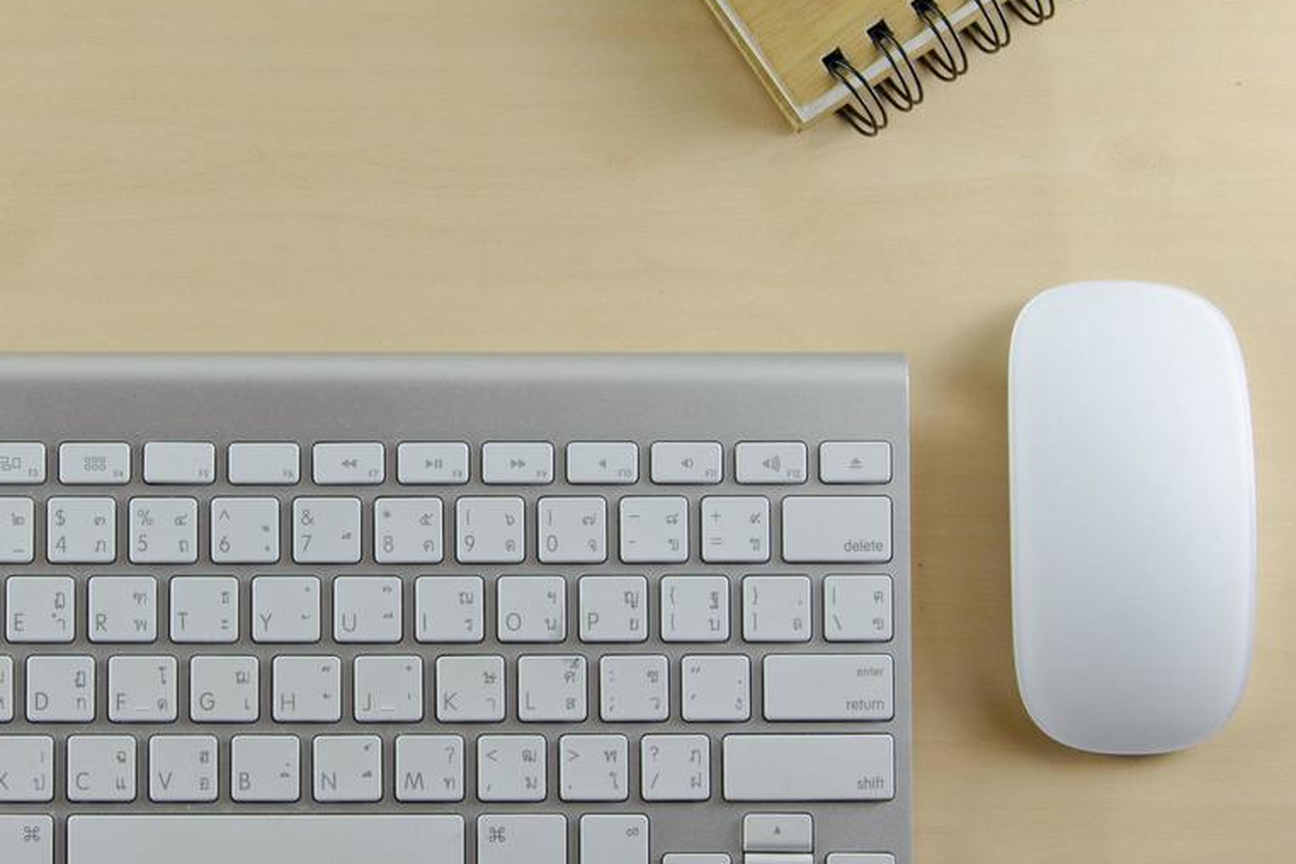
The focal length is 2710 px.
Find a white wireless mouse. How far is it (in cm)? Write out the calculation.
Location: (1128, 514)
Edges: (1114, 281), (1136, 750)
Apparent size = √((1136 - 1114)² + (750 - 281)²) = 470 px
Physical size ≈ 11.0 cm
Depth = focal length · physical size / apparent size = 2710 · 11.0 / 470 = 63.4 cm
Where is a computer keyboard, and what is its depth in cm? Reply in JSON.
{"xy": [308, 633], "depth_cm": 63.5}
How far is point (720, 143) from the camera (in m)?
0.66
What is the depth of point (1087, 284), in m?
0.65
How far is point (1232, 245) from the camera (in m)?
0.66
